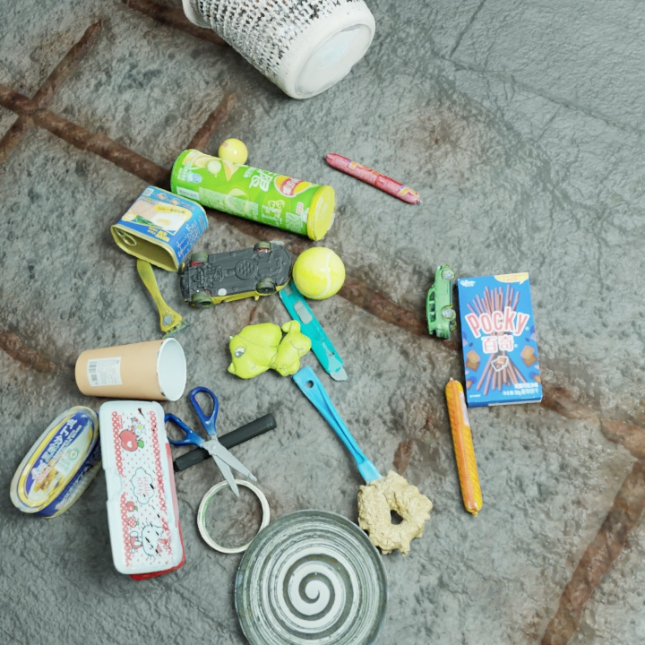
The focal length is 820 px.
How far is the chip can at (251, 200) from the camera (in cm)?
108.1
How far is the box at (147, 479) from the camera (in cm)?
95.6
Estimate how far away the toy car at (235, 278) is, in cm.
106.2
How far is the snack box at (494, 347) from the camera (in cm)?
97.1
